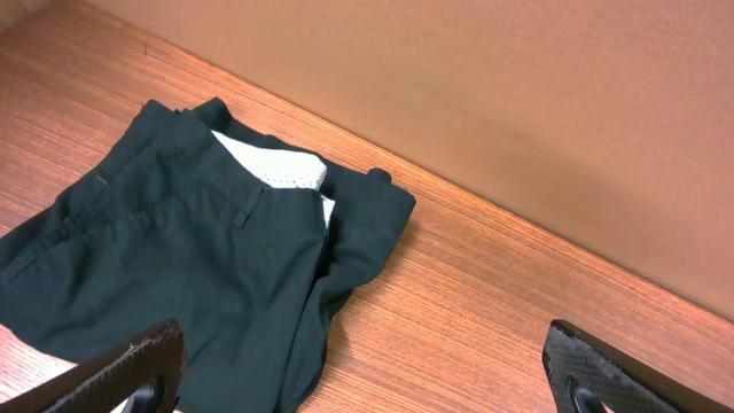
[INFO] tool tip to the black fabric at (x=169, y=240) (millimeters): 290
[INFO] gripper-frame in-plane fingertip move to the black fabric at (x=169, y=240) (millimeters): left: 175, down: 98
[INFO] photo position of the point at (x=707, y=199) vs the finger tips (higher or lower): higher
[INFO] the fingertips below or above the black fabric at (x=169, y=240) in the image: below
